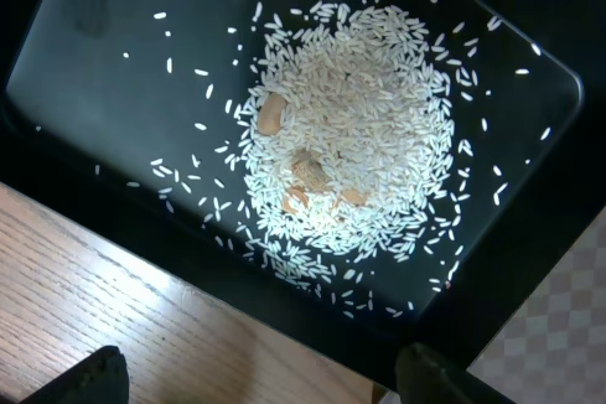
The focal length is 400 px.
Relative to the hand, does the black tray at (40, 107) fall on the left or right?
left
Along the gripper frame's vertical axis, how far is the black tray at (40, 107) from where the gripper points in centimeters?
3.8 cm up
how much further does the gripper need to advance to be level with the black tray at (40, 107)
Use centimeters.
12.8 cm
